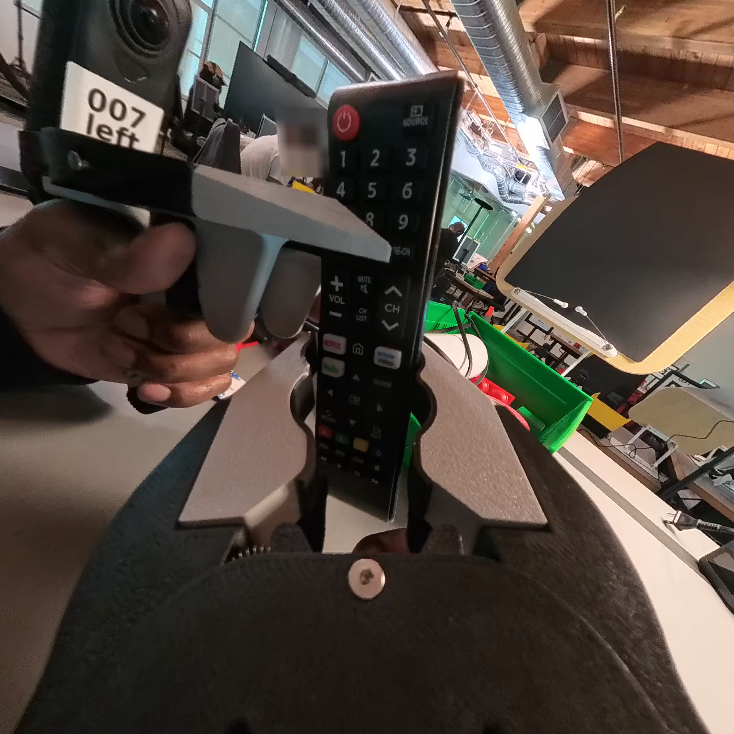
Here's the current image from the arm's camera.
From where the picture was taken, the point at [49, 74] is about 12.6 centimeters away.
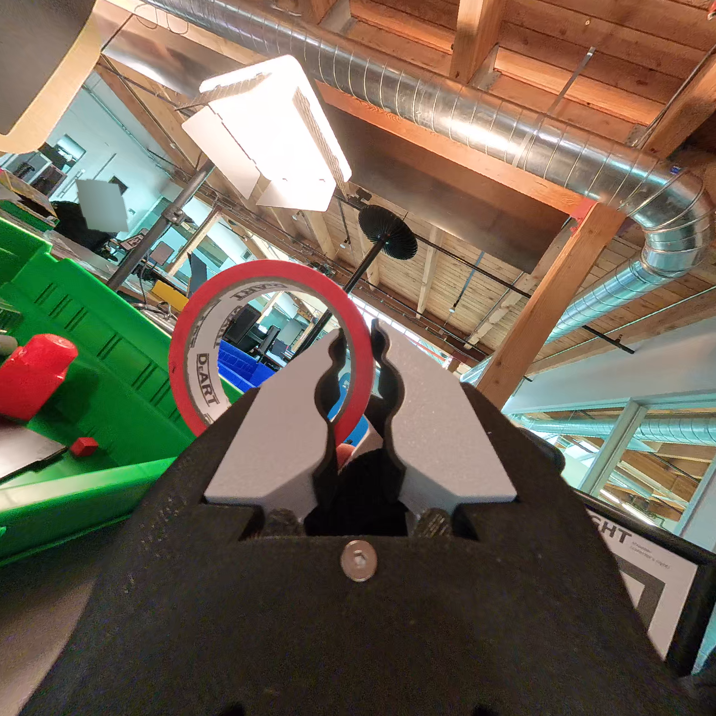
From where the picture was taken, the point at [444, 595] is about 4.6 centimeters away.
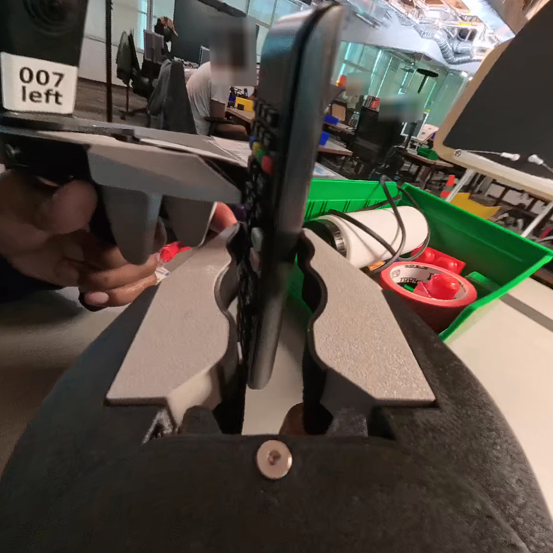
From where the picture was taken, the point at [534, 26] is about 50.2 centimeters away.
